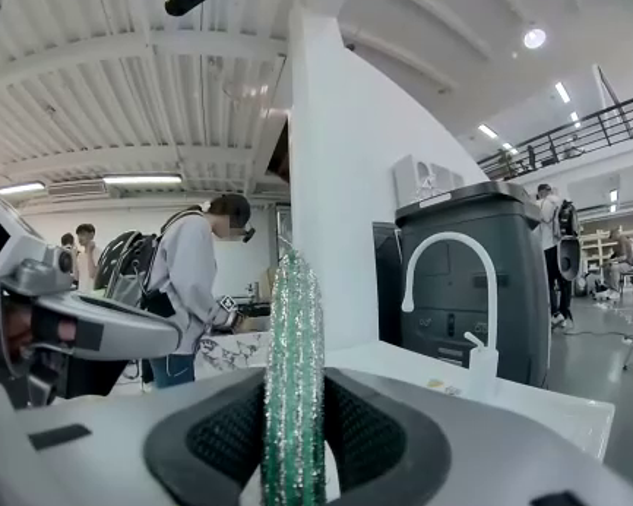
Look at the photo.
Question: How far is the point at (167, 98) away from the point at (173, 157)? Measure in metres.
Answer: ~1.052 metres.

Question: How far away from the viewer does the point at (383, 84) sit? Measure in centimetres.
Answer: ~255.7 centimetres.

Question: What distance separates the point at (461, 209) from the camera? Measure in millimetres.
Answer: ~729 millimetres.

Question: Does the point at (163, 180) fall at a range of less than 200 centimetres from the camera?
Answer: No.

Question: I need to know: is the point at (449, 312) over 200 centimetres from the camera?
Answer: No.

